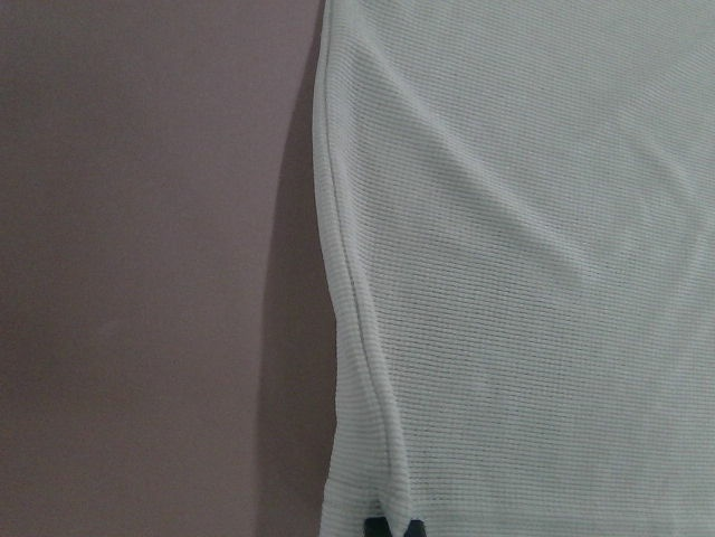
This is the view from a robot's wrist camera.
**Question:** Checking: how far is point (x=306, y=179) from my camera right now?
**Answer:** Somewhere near 20.3 cm.

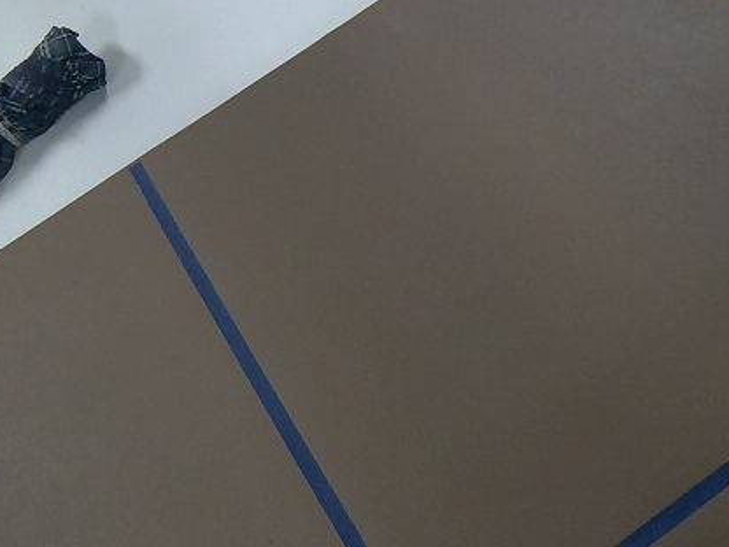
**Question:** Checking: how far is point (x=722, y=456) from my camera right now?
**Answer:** Somewhere near 41.5 cm.

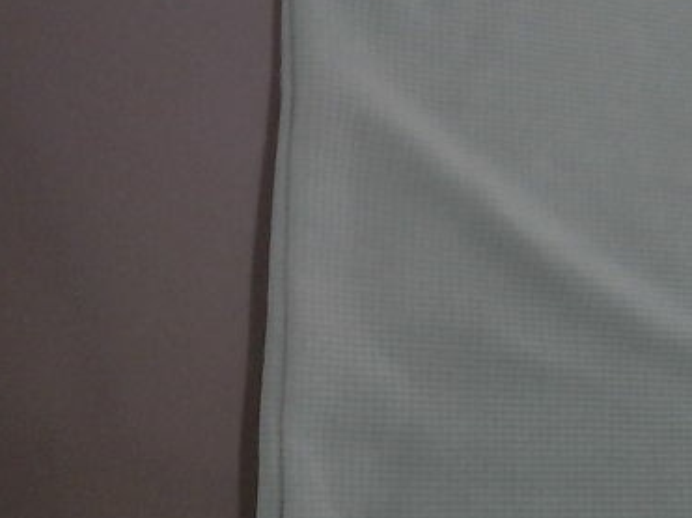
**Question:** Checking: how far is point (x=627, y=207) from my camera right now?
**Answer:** Somewhere near 24.1 cm.

